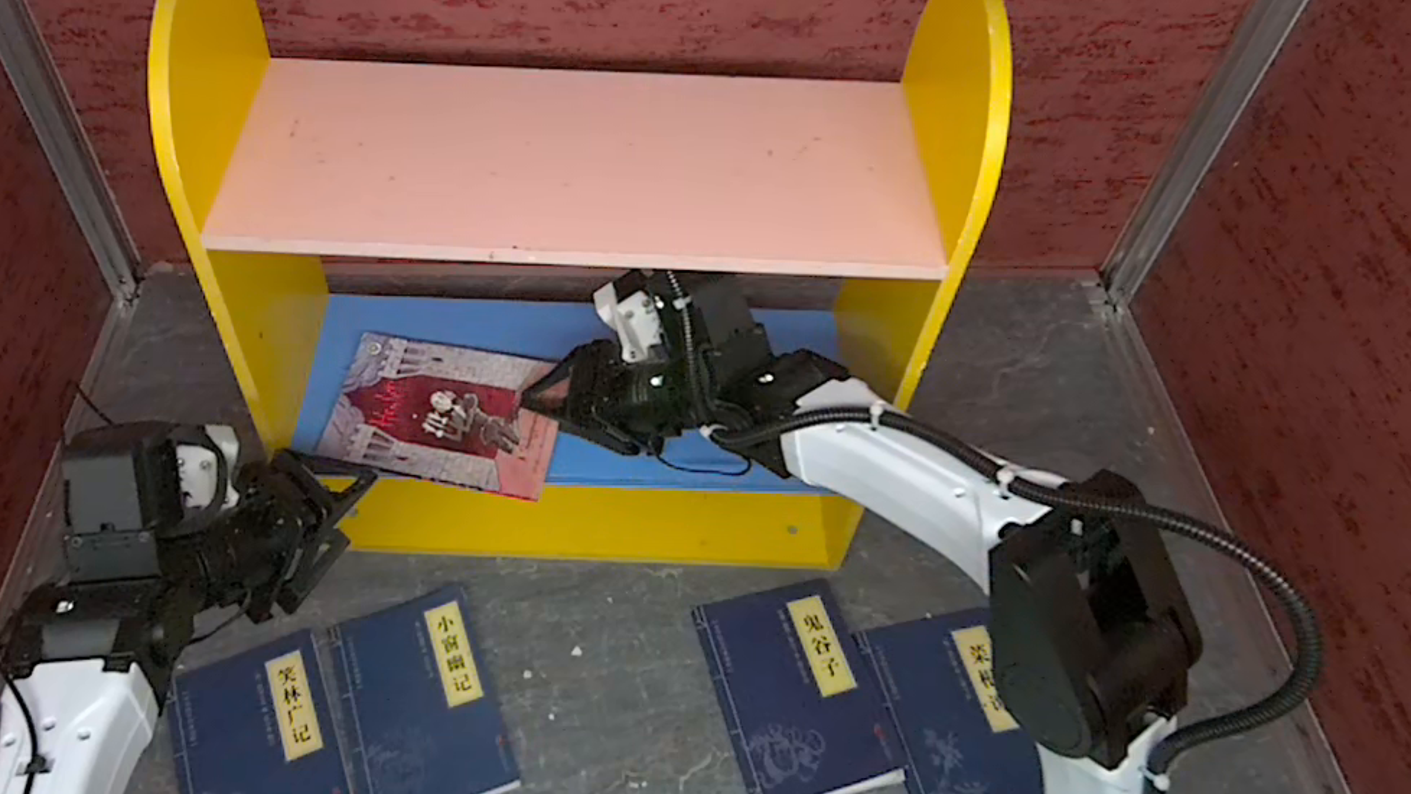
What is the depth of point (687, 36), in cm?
101.8
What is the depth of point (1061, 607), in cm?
52.1
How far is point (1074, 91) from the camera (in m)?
1.076
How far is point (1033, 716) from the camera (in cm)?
56.0
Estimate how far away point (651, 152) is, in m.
0.746
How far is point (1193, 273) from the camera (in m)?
1.155
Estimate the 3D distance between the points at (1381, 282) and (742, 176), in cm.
58.7
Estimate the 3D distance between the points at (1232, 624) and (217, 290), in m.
0.958
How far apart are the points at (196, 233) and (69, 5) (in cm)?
47.1
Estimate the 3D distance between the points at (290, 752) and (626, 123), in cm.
57.7
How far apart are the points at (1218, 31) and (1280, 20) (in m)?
0.051
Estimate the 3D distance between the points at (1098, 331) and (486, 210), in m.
0.821
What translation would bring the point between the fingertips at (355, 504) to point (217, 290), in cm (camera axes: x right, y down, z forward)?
-8.0, -15.7, -7.4
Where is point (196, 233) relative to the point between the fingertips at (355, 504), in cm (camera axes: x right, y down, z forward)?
-7.9, -19.1, -11.3
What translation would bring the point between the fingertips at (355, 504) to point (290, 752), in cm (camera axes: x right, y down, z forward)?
-6.9, 21.5, 7.2
